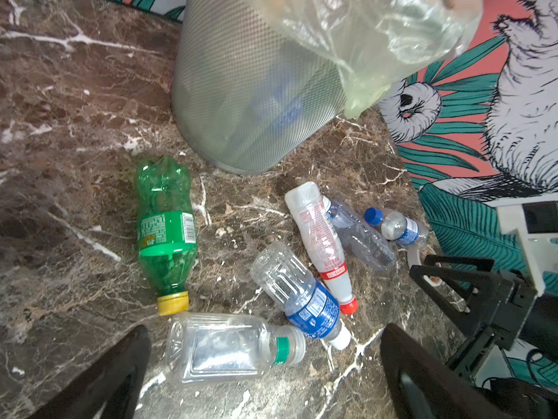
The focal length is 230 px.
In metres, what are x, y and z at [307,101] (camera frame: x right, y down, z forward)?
(0.028, -0.101, 0.235)

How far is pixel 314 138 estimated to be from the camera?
1.716ft

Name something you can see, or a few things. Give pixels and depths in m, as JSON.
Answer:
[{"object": "bin", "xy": [247, 101], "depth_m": 0.245}, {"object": "green bottle", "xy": [166, 232], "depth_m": 0.232}, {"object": "tabletop", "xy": [26, 144], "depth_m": 0.236}]

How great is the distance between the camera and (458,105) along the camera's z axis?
66.9 cm

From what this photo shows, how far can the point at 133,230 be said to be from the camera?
0.270 metres

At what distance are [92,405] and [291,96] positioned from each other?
0.772ft

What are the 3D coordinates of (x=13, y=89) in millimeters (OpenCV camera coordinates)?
(-304, -128, 243)

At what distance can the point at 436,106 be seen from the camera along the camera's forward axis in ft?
2.325

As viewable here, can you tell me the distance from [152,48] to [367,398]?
62.0 cm

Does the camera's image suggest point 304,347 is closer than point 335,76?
No

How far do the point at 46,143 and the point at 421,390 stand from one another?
372 mm

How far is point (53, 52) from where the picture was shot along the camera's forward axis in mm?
278

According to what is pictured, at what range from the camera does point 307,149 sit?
1.633ft

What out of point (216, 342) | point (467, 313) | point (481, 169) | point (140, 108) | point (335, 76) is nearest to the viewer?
point (335, 76)

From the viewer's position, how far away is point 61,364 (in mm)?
204

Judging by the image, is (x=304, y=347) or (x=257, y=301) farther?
(x=257, y=301)

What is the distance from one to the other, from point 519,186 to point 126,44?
865 mm

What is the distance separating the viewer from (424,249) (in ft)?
1.943
